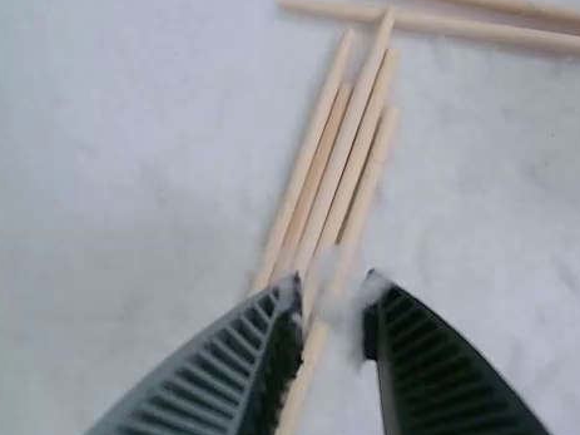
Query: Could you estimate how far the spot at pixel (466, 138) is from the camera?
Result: 19.0 cm, roughly.
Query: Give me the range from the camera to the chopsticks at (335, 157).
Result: The chopsticks at (335, 157) sits about 19.6 cm away.
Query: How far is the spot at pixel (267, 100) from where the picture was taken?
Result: I'd say 20.3 cm.
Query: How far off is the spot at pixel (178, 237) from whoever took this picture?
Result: Roughly 20.5 cm.
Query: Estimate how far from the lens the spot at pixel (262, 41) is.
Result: About 20.4 cm from the camera.
